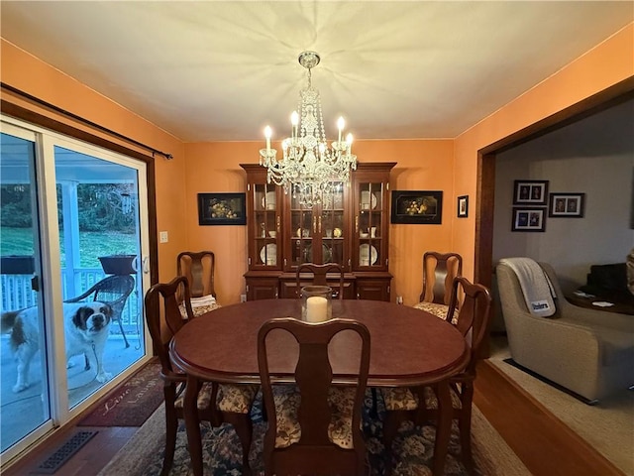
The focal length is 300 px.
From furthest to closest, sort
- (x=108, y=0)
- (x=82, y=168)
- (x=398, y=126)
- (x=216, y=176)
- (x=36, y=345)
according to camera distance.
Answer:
(x=216, y=176) → (x=398, y=126) → (x=82, y=168) → (x=36, y=345) → (x=108, y=0)

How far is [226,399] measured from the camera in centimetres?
153

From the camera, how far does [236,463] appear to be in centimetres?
172

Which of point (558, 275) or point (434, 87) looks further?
point (558, 275)

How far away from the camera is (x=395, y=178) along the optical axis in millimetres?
3615

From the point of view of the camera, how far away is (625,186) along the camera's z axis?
3.61 m

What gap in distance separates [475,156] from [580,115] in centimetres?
118

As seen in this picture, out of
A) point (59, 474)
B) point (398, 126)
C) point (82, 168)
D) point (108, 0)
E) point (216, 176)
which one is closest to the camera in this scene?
point (108, 0)

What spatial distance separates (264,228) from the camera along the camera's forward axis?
11.5 ft

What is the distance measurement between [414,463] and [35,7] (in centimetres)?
305

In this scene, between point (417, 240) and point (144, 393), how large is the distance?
3161 mm

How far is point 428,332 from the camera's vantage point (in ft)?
5.62

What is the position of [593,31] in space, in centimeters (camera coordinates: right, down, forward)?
(143, -106, 153)

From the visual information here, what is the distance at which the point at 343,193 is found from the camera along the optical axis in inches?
133

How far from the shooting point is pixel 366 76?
2025mm

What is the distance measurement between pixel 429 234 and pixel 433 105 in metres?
1.58

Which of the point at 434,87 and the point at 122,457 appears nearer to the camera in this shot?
the point at 122,457

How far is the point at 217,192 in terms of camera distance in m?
3.69

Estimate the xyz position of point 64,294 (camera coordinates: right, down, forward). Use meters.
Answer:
(-1.85, 0.41, 2.18)

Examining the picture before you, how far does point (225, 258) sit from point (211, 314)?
5.73 feet

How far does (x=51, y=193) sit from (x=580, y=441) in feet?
12.4

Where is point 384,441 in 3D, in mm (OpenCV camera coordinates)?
(383, 1148, 1675)

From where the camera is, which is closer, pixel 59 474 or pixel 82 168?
pixel 59 474
